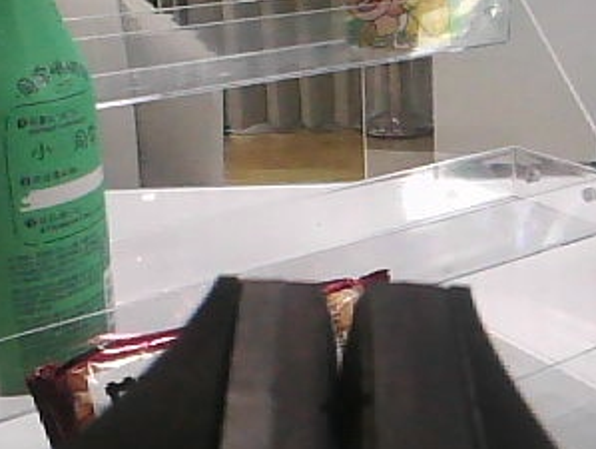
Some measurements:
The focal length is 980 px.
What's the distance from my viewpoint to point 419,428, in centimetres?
roughly 8.6 centimetres
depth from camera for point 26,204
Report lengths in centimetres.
roughly 35.6 centimetres
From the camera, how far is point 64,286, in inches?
roughly 14.6 inches
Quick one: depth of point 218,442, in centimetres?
roughly 8.4 centimetres
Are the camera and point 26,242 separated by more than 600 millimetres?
no
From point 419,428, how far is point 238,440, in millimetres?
roughly 16 millimetres
